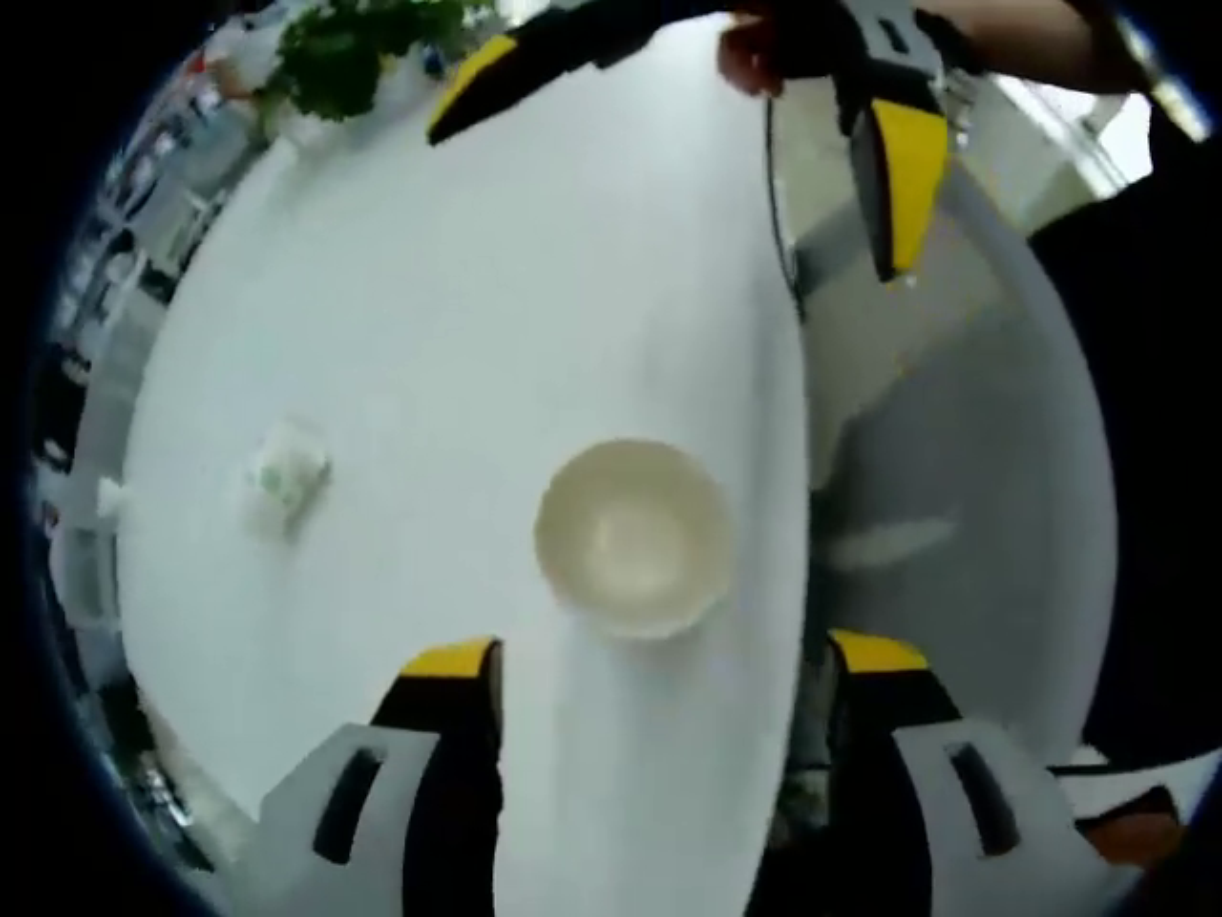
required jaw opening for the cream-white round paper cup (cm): 7.4
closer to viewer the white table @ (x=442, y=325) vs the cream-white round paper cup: cream-white round paper cup
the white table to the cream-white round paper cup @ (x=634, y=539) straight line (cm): 24.5
